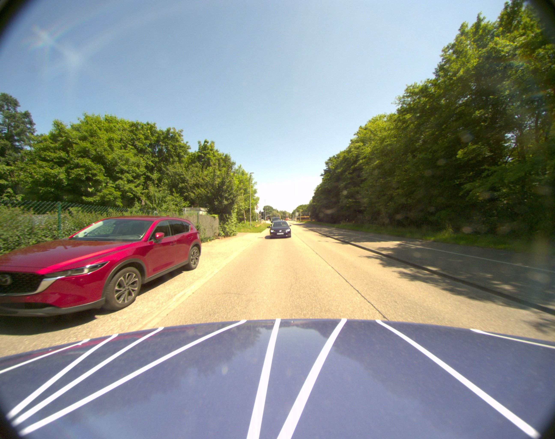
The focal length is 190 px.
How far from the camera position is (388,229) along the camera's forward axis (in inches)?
707

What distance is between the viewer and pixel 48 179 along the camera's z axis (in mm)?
16093

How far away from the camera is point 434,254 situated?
849 centimetres

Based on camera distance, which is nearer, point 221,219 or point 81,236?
point 81,236

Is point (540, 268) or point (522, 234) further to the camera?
point (522, 234)

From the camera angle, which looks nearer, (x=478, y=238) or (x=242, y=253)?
(x=242, y=253)

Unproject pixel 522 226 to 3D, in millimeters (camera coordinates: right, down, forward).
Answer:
(11765, 250, 9392)

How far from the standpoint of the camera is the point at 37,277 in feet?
8.71

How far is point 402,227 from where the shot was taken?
63.6ft

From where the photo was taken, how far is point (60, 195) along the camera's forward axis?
16715 millimetres

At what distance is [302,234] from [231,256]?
1299 cm

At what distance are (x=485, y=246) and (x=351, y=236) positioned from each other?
885 cm

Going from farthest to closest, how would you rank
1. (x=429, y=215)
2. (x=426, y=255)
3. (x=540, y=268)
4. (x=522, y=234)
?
(x=429, y=215) → (x=522, y=234) → (x=426, y=255) → (x=540, y=268)

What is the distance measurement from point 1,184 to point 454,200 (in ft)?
156

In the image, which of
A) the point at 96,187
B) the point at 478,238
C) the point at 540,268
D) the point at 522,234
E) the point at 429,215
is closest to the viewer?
the point at 540,268

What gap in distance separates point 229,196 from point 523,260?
603 inches

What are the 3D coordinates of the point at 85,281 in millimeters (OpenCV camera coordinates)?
(-2872, 886, 2906)

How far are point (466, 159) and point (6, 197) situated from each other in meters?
47.5

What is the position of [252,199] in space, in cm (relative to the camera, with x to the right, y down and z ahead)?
(-410, -360, 3110)

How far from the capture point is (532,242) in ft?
29.2

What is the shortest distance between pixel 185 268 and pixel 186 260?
21 cm

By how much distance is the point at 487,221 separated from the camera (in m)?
11.6

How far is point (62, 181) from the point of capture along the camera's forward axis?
1654 centimetres
